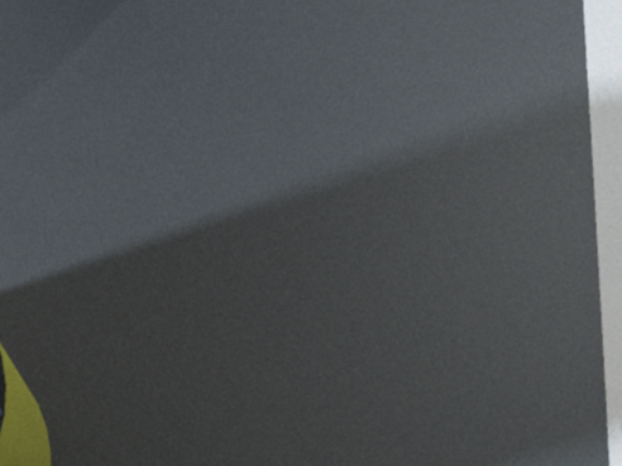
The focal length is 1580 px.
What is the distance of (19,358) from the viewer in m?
0.419

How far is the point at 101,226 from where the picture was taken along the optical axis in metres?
0.437

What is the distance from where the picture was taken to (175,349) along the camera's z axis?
0.414m

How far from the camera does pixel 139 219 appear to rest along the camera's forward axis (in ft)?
1.434

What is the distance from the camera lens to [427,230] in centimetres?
42.4

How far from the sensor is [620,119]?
1.425 ft

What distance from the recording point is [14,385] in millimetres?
379
